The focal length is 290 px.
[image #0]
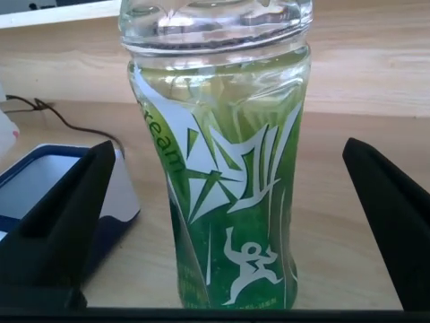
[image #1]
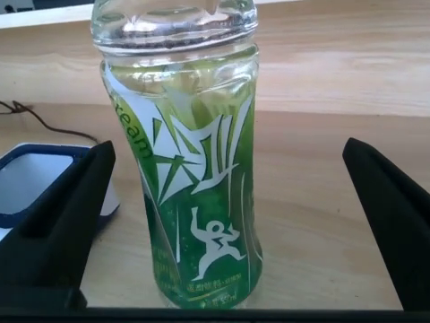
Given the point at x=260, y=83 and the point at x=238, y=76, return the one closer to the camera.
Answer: the point at x=238, y=76
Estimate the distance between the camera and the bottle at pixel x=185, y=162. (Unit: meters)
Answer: around 0.120 m
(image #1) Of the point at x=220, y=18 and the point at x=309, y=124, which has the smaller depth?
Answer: the point at x=220, y=18
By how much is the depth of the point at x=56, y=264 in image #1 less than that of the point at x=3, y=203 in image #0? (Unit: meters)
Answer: 0.132 m
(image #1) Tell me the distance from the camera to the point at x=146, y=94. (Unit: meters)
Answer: around 0.107 m
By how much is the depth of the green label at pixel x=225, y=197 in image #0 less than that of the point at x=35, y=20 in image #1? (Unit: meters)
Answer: 0.329 m
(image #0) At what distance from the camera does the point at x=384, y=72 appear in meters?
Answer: around 0.391 m
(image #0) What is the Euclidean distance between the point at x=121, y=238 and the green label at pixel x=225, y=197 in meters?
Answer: around 0.169 m
